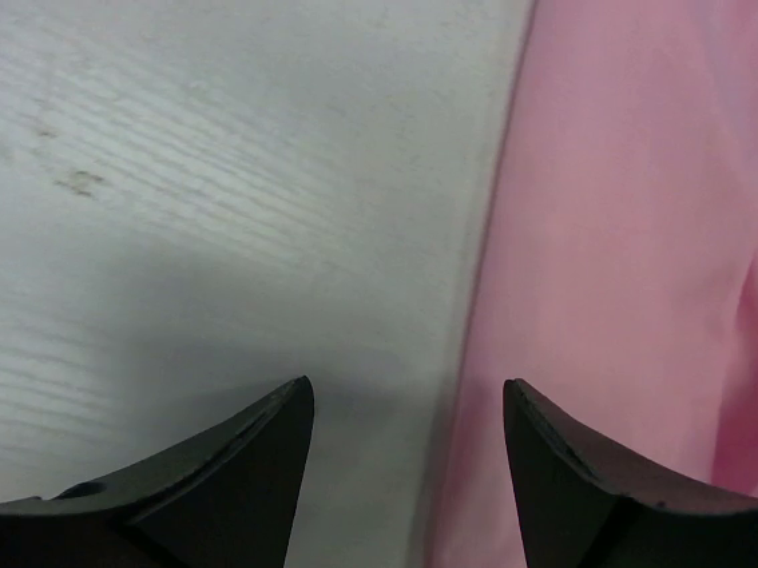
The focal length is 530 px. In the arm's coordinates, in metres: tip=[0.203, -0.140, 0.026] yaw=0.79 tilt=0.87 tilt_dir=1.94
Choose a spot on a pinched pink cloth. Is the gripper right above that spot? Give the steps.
Pinched pink cloth: at (666, 286)
Going straight down, the gripper lands at: (392, 379)
Gap right in the image ≈ 0.110 m
Gap up in the image ≈ 0.028 m
Image right, in the arm's axes = (cos(yaw), sin(yaw)) = (cos(0.79), sin(0.79)) = (0.704, 0.710)
Image up, in the arm's axes = (-sin(yaw), cos(yaw)) = (-0.710, 0.704)
Move = gap right * image right + gap up * image up = 0.110 * (0.704, 0.710) + 0.028 * (-0.710, 0.704) = (0.058, 0.098) m
New position = tip + move = (0.203, -0.140) + (0.058, 0.098) = (0.261, -0.042) m
Length of the move = sqrt(0.058^2 + 0.098^2) = 0.114 m
Lined up (within 0.02 m)? 0.114 >= 0.02, so no
